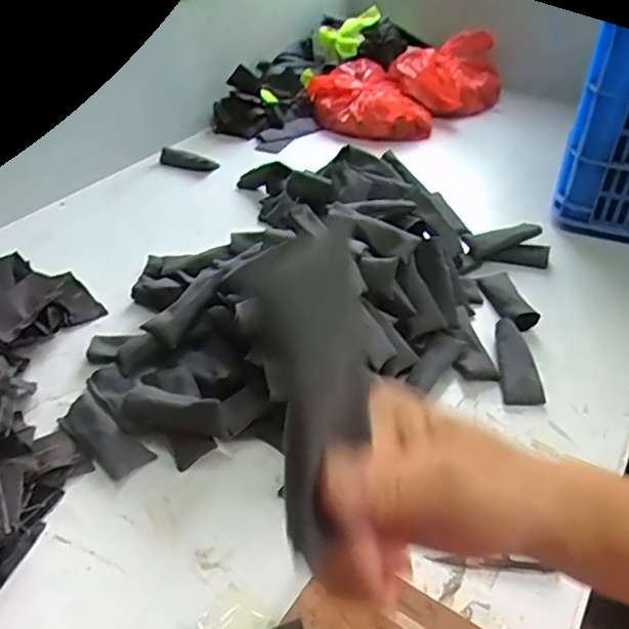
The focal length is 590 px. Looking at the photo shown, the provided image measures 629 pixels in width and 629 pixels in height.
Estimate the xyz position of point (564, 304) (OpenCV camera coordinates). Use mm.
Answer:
(304, -12, 716)

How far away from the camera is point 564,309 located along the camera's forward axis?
0.709 metres

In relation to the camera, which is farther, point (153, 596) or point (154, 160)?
point (154, 160)

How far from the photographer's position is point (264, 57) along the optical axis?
123.0 cm

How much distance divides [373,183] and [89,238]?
441 millimetres

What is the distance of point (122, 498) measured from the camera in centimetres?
52.2

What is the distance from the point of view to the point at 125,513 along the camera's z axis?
51.1 cm

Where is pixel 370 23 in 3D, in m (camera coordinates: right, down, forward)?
(0.118, -0.617, 1.248)

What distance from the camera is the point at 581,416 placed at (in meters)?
0.591

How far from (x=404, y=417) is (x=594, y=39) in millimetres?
770

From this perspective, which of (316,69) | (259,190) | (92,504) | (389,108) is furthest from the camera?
(316,69)

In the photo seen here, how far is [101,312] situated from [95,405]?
16.5 cm

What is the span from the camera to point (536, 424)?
1.896 feet

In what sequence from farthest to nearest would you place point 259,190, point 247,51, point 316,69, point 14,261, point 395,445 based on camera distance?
point 316,69, point 247,51, point 259,190, point 14,261, point 395,445

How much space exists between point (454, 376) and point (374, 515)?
45.6cm

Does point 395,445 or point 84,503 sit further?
point 84,503

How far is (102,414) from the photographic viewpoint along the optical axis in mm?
576

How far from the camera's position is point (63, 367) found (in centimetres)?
65.3

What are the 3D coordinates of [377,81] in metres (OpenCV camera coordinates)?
(0.130, -0.479, 1.213)

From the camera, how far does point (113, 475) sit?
52.2 centimetres

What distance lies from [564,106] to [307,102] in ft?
1.602

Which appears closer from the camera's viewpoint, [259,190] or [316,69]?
[259,190]

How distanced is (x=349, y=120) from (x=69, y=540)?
0.876 metres
